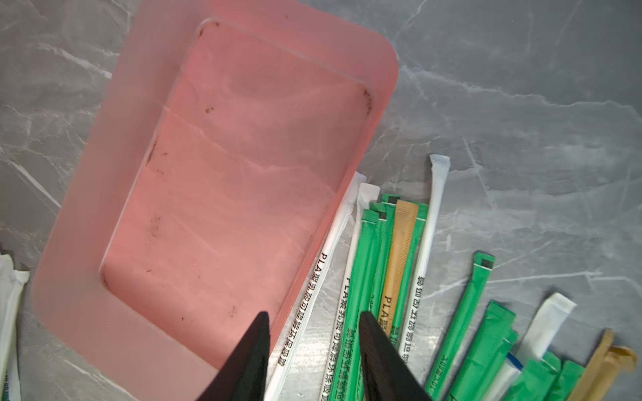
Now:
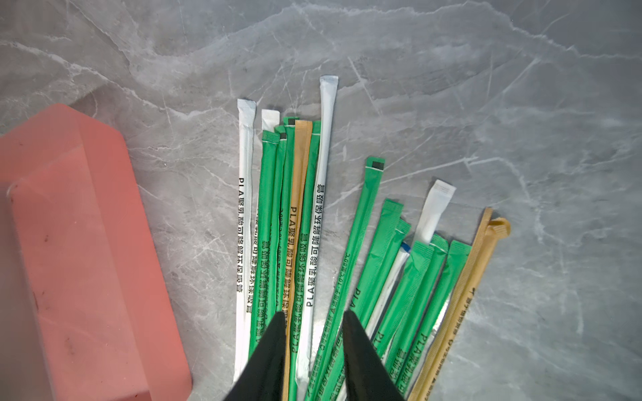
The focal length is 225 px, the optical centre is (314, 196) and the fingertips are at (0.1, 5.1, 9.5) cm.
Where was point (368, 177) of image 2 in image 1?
[477, 276]
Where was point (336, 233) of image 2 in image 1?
[430, 328]
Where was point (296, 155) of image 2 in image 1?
[396, 239]
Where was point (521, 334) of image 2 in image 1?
out of view
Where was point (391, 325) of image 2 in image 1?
out of view
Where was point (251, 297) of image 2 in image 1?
[328, 386]
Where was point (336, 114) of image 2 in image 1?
[443, 199]
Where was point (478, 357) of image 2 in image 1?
out of view
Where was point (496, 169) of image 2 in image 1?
[621, 289]
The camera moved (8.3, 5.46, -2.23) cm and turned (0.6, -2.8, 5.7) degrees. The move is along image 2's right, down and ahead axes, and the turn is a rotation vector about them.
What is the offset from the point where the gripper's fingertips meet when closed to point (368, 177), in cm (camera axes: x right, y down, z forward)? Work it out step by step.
Same point in image 1: (477, 276)
Lens distortion: small
Corrected for the turn = (477, 276) rotated by (-0.6, 2.8, -5.7) degrees = (503, 264)
Disparity in x = 503 - 368 = 135 px
Pixels from centre = 503 - 314 = 189 px
Depth = (focal length * move right - pixels from centre * move ahead) / disparity = (225 * 8.3 - 189 * (-2.23)) / 135 = (1867.5 - (-421.47)) / 135 = 2288.97 / 135 = 17.0 cm
Right of the camera = (x - centre x) * depth / focal length = (368 - 314) * 17.0 / 225 = 4.1 cm
Down from the camera = (y - centre y) * depth / focal length = (177 - 196) * 17.0 / 225 = -1.4 cm
From the fingertips = (right, down, depth) - fingertips = (4.1, -1.4, 17.0) - (0.1, 5.1, 9.5) = (4.0, -6.5, 7.5) cm
Is that point where the fingertips would close? no
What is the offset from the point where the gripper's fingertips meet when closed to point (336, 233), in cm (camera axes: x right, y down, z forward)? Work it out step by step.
Same point in image 1: (430, 328)
Lens distortion: small
Corrected for the turn = (430, 328) rotated by (-0.6, 2.8, -5.7) degrees = (458, 322)
Disparity in x = 458 - 336 = 122 px
Pixels from centre = 458 - 314 = 144 px
Depth = (focal length * move right - pixels from centre * move ahead) / disparity = (225 * 8.3 - 144 * (-2.23)) / 122 = (1867.5 - (-321.12)) / 122 = 2188.62 / 122 = 17.9 cm
Right of the camera: about 1.7 cm
Down from the camera: about 2.7 cm
From the fingertips = (right, down, depth) - fingertips = (1.7, 2.7, 17.9) - (0.1, 5.1, 9.5) = (1.6, -2.4, 8.4) cm
Is that point where the fingertips would close? no
